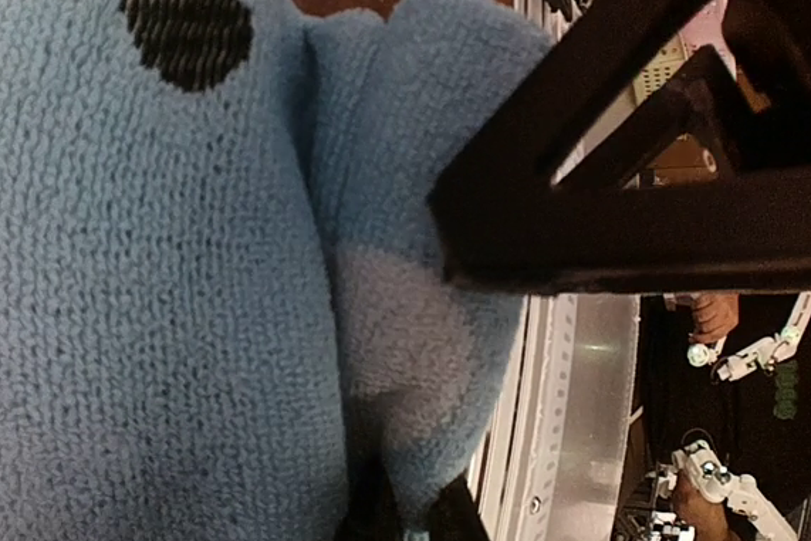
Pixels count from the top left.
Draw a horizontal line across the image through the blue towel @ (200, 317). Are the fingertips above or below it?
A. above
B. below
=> B
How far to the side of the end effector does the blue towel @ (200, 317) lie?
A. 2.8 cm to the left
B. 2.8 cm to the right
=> A
